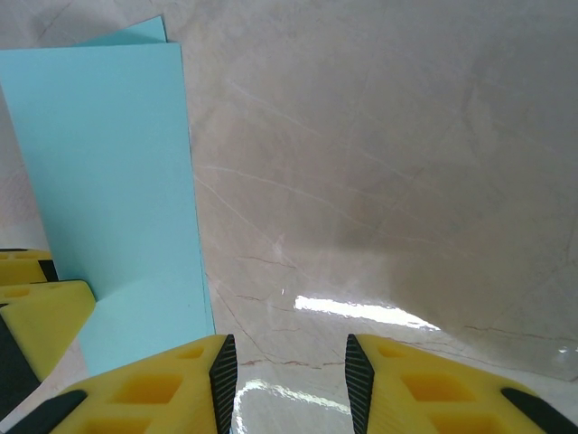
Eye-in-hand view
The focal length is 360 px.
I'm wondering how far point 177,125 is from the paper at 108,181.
Somewhere around 1.8 in.
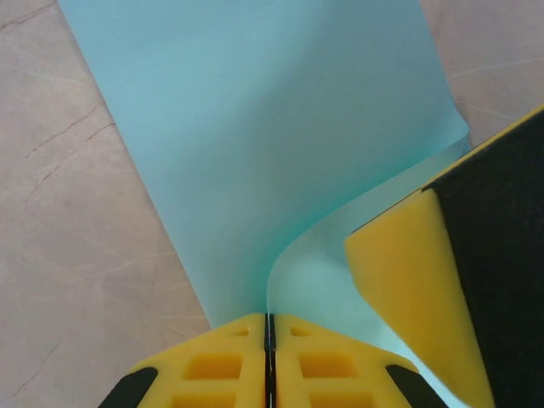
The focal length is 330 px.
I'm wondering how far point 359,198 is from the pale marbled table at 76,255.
Somewhere around 3.1 in.
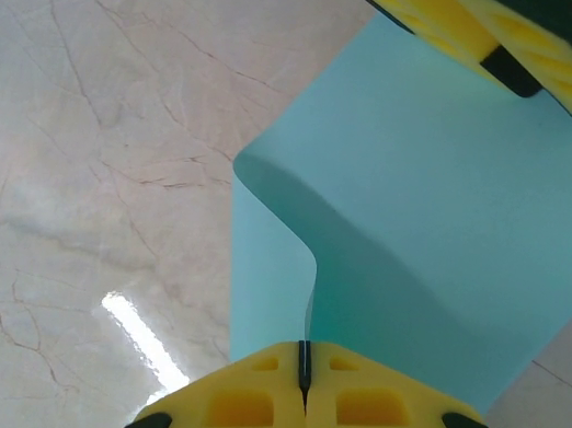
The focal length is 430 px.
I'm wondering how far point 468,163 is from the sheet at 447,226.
Somewhere around 0.7 in.
